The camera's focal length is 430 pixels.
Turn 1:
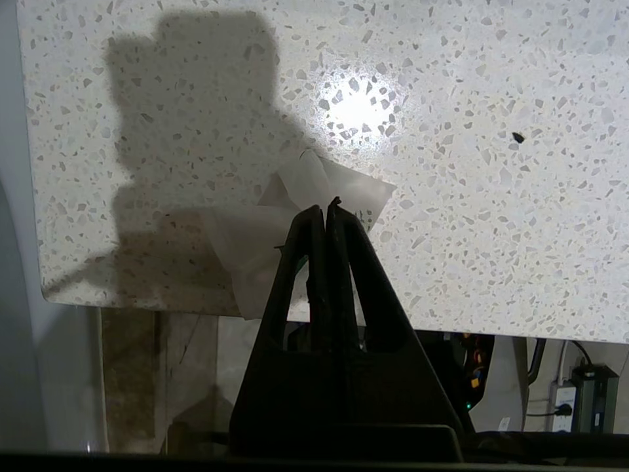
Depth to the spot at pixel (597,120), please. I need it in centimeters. 20.1 cm.
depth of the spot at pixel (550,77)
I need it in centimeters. 19.4 cm.
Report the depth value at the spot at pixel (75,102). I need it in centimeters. 18.2 cm.
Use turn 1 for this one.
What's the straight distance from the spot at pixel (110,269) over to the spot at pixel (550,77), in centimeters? 22.3 cm.
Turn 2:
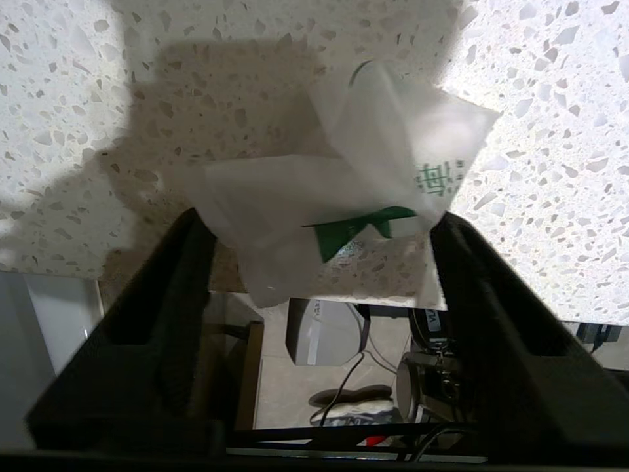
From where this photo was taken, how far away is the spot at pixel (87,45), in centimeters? 11.2 cm.
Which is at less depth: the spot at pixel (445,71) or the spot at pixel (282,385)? The spot at pixel (445,71).
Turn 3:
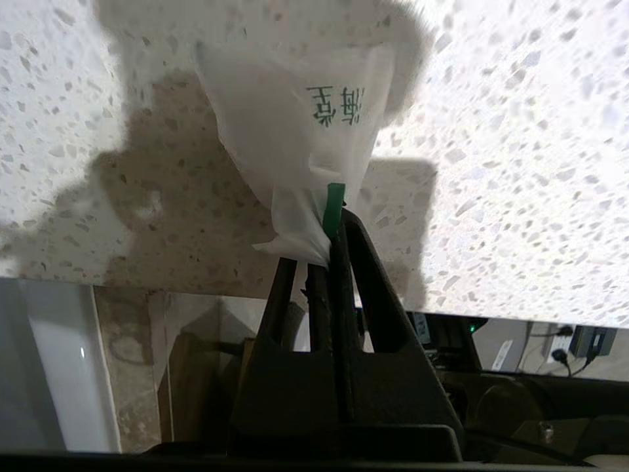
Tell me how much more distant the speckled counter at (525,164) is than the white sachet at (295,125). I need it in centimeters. 4.6 cm.
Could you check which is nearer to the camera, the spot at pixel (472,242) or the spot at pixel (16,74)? The spot at pixel (16,74).
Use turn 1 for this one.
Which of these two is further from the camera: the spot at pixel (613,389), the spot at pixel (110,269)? The spot at pixel (613,389).
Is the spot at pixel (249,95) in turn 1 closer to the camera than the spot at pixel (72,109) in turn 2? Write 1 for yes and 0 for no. 0
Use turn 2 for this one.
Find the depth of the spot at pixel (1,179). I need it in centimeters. 13.2 cm.
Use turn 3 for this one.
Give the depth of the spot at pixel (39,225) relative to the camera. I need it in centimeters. 15.0 cm.
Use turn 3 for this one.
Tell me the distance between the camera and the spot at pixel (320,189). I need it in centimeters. 10.9 cm.
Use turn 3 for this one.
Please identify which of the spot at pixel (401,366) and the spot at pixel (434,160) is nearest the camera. The spot at pixel (401,366).
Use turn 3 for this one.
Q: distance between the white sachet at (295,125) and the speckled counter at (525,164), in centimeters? 8.8 cm.
